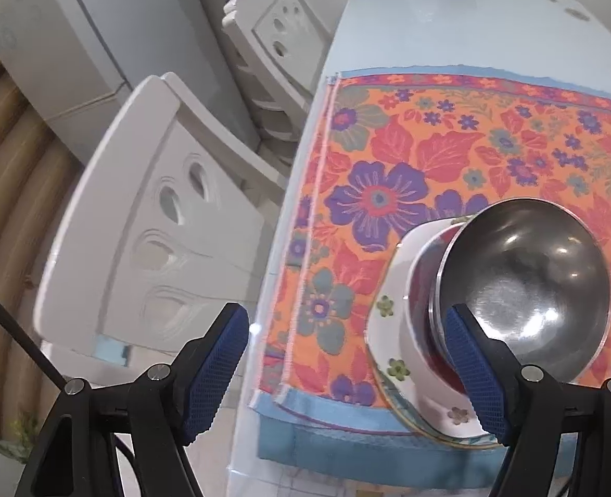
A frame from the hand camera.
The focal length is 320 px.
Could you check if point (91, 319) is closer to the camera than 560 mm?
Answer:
yes
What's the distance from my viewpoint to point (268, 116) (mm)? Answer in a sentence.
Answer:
The z-distance from the camera to point (268, 116) is 1245 mm.
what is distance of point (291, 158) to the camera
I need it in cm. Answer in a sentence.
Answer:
The distance from the camera to point (291, 158) is 134.0 cm.
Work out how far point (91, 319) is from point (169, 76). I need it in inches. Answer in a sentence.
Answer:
The distance from point (91, 319) to point (169, 76) is 11.6 in.
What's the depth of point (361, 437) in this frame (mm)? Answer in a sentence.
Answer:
Looking through the camera, point (361, 437) is about 238 mm away.
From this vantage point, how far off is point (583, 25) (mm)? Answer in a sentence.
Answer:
The estimated depth of point (583, 25) from the camera is 441 mm.
